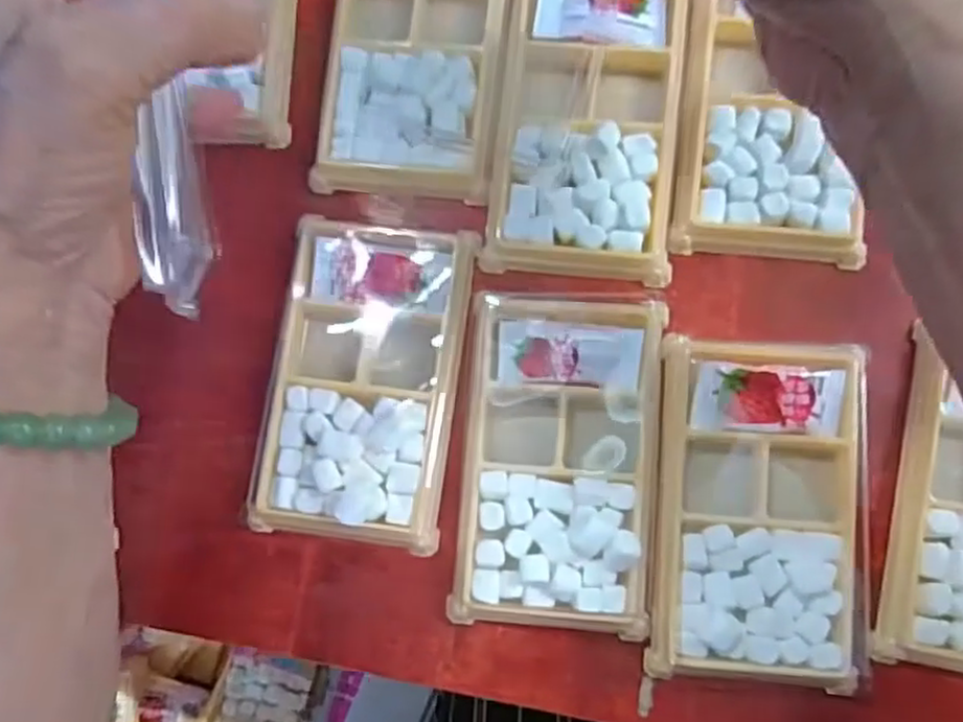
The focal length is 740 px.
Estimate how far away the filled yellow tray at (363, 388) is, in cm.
30.7
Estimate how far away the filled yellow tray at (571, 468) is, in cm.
29.7
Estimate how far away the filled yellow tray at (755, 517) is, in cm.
29.1
